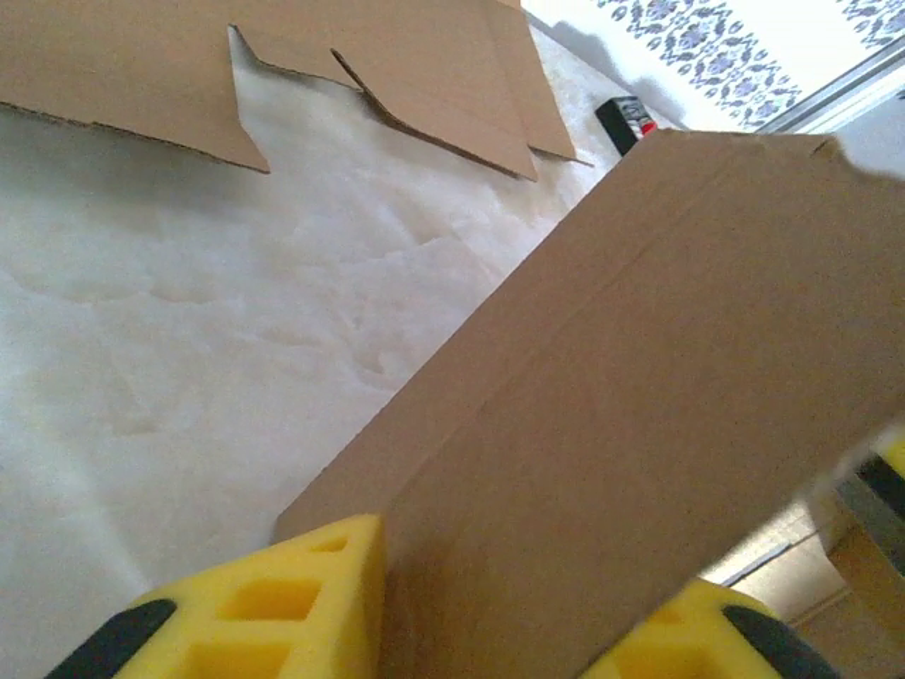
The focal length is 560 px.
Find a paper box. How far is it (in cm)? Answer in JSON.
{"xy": [689, 352], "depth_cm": 7.0}
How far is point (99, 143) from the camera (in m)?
0.184
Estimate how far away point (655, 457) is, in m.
0.065
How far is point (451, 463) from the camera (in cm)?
10.4
